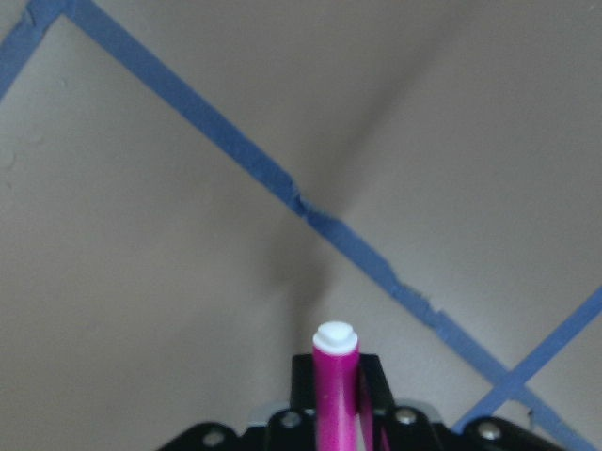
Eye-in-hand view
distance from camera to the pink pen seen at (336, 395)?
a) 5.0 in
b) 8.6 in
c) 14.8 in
a
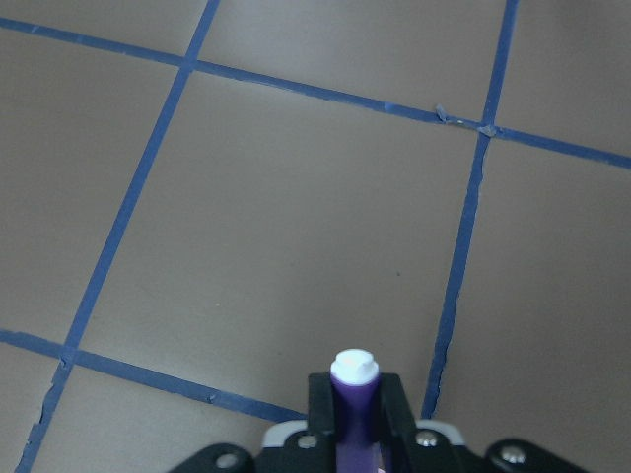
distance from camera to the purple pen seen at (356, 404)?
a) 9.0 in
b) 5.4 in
b
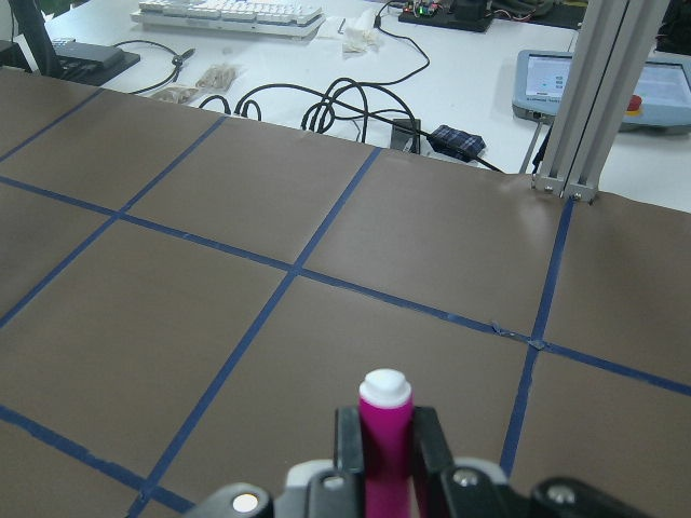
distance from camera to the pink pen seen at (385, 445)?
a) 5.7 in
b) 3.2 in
a
